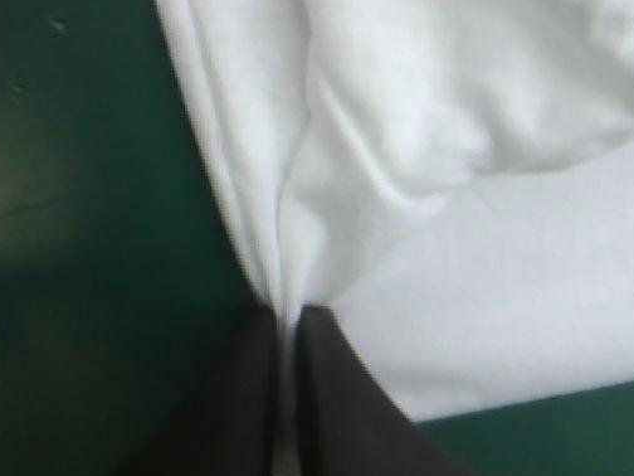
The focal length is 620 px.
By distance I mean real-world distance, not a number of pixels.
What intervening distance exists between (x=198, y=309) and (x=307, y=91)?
0.046 meters

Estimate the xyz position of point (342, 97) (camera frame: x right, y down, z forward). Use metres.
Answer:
(0.005, -0.025, 0.110)

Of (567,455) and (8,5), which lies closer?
(8,5)

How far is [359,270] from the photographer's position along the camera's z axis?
119 millimetres

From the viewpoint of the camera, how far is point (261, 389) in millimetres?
88

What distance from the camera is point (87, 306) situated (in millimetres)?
115

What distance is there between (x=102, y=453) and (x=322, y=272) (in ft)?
0.186

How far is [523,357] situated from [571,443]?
25 mm

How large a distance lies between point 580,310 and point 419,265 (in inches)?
1.34

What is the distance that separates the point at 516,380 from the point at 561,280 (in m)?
0.022

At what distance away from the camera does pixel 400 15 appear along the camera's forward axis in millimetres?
109

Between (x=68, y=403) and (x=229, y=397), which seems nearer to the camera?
(x=229, y=397)

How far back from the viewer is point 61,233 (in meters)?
0.111

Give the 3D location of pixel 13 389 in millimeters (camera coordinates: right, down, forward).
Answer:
(-58, 29, 119)

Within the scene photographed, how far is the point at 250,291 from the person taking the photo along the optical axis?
4.65 inches

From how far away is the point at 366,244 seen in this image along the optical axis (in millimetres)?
118

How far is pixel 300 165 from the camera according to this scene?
114 mm

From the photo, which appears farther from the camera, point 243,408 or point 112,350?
point 112,350

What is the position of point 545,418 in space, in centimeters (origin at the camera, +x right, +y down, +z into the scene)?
(4.7, 3.7, 13.6)

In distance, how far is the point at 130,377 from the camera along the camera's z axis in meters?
0.121

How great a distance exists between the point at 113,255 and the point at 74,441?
3.9 cm
